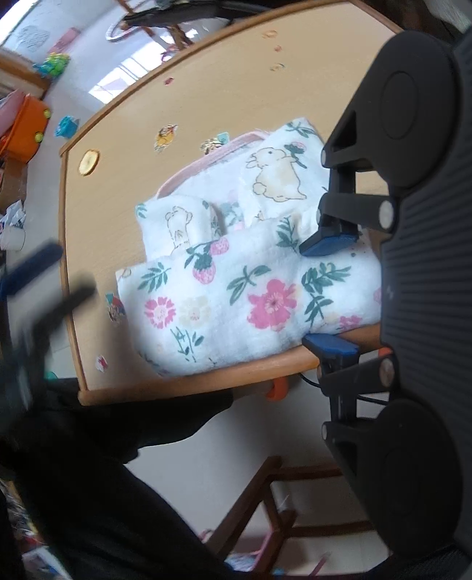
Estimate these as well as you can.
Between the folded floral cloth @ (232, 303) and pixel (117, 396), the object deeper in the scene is pixel (117, 396).
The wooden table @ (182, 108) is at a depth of 24.2 centimetres.
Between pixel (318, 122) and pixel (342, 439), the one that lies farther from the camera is pixel (318, 122).
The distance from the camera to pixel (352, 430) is 6.8 centimetres.
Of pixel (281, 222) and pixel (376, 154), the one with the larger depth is pixel (281, 222).
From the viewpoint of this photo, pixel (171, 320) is 17.2 centimetres away.
